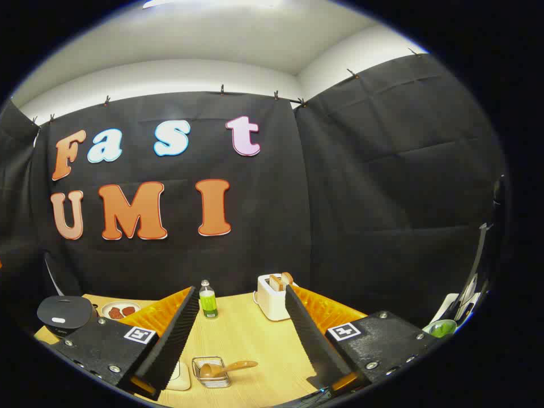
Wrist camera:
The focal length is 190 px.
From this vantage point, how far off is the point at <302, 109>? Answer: Approximately 109.7 cm.
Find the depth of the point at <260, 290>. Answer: Approximately 64.5 cm.
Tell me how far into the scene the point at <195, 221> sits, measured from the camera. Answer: Approximately 80.1 cm.
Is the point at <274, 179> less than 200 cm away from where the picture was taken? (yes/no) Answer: Yes.
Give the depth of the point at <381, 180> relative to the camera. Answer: Approximately 71.4 cm.
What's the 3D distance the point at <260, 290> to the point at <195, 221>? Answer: Approximately 46.9 cm.
